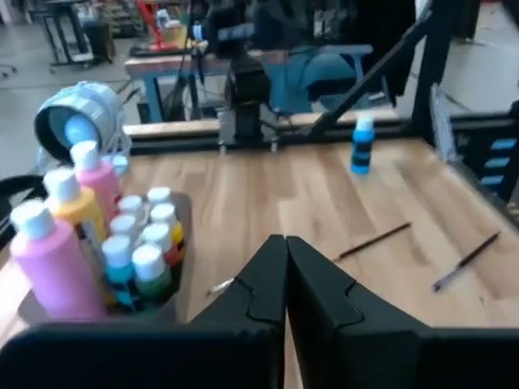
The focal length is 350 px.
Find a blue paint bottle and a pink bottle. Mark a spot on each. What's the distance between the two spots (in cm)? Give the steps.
Blue paint bottle: pixel (364, 133), depth ~ 58.6 cm
Pink bottle: pixel (45, 246), depth ~ 28.2 cm
Difference in the image plane ~ 38.5 cm
Depth difference = 58.6 - 28.2 = 30.4 cm
Distance = sqrt(difference in the image plane**2 + depth difference**2) = sqrt(38.5**2 + 30.4**2) = 49.1 cm
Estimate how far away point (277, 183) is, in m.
0.617
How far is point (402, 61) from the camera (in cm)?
65.5
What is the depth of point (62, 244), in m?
0.290
